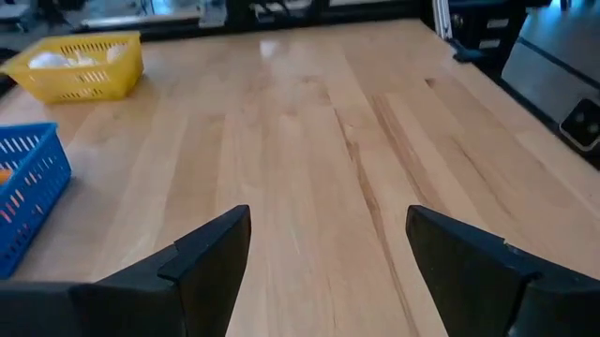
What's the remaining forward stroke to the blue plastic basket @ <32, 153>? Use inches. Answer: Close to 6.0 inches.
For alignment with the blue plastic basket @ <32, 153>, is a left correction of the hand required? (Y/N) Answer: Y.
